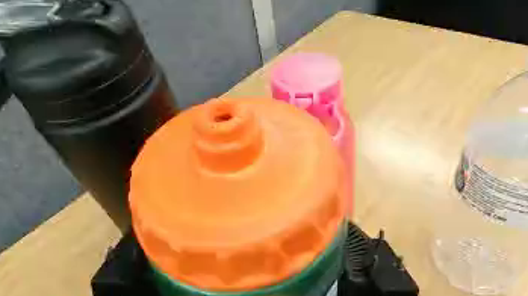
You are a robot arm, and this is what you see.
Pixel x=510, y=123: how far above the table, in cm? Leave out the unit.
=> 15.9
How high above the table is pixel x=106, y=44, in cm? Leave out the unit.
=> 24.0
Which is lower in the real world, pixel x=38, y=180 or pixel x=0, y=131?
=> pixel x=38, y=180
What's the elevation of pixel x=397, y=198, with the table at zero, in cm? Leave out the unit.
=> 0.0
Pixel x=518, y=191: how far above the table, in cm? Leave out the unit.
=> 12.6
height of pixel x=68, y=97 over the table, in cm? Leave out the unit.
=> 22.5
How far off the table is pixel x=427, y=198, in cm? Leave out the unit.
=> 0.0
